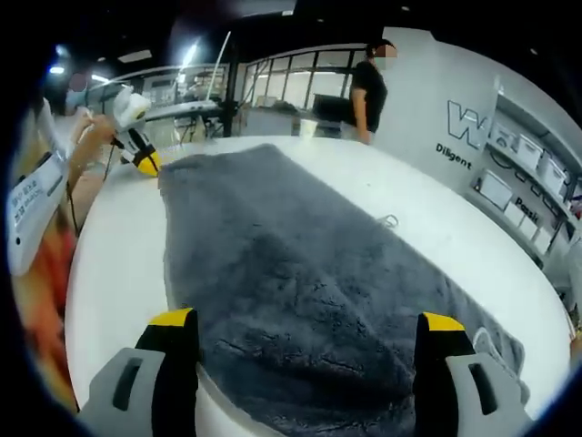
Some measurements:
Q1. Please tell me the depth of point 273,343 as seen from the camera.
Options: 124 millimetres | 60 millimetres | 257 millimetres
A1. 124 millimetres

Q2. Please tell me the depth of the bench at 427,218 as seen from the camera.
Options: 245 millimetres | 363 millimetres
A2. 363 millimetres

Q3. Please tell me the depth of the towel at 300,273 as seen from the camera.
Options: 87 millimetres | 186 millimetres
A3. 186 millimetres

Q4. Please tell me the depth of point 367,215 as seen from the camera.
Options: 308 millimetres | 168 millimetres
A4. 308 millimetres

Q5. Please tell me the depth of point 392,104 as seen from the camera.
Options: 2003 millimetres | 1019 millimetres
A5. 2003 millimetres

Q6. Please tell me the depth of point 256,73 as seen from the camera.
Options: 6498 millimetres | 4355 millimetres
A6. 4355 millimetres

Q7. Which of point 207,235 and point 177,98 is at the greater distance from the camera?
Options: point 207,235 | point 177,98
A7. point 177,98

Q8. Tell me the distance from the viewpoint to point 173,87.
Options: 1412 millimetres | 3011 millimetres
A8. 3011 millimetres

